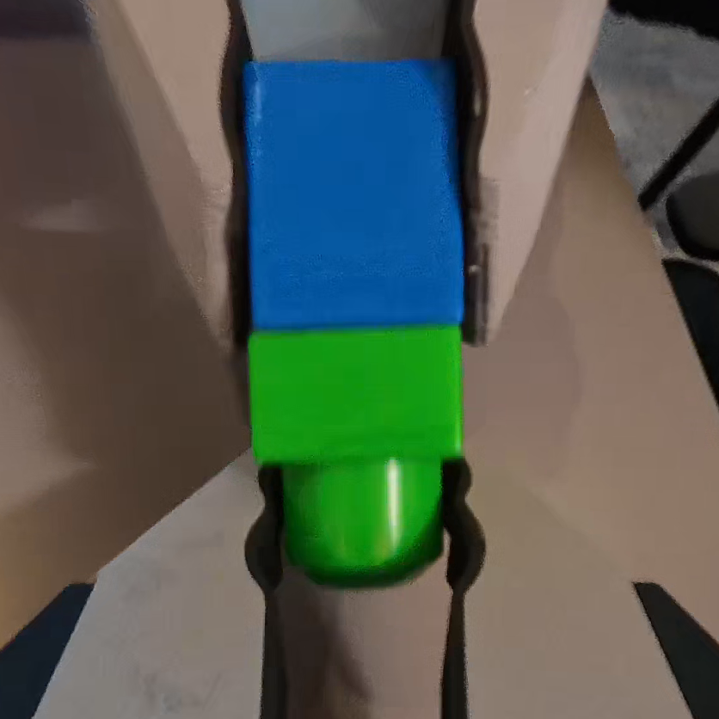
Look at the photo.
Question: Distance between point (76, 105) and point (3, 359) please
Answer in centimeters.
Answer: 8.8

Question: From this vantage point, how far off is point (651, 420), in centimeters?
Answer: 21.9

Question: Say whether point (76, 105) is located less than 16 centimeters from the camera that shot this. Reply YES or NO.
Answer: NO

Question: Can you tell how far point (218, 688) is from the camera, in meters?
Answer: 0.072

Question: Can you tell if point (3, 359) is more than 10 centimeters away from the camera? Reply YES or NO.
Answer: YES

